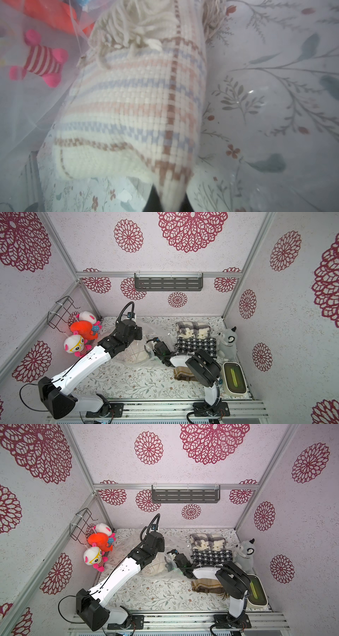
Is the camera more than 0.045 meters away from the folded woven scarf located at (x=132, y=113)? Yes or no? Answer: Yes
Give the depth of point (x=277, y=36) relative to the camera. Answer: Around 0.128 meters.
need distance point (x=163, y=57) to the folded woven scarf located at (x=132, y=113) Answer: They're about 0.042 meters apart.
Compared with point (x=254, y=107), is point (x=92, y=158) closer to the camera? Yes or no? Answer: Yes
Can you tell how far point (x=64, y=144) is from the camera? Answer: Roughly 0.113 meters.
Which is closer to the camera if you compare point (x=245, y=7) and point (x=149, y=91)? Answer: Should be point (x=149, y=91).
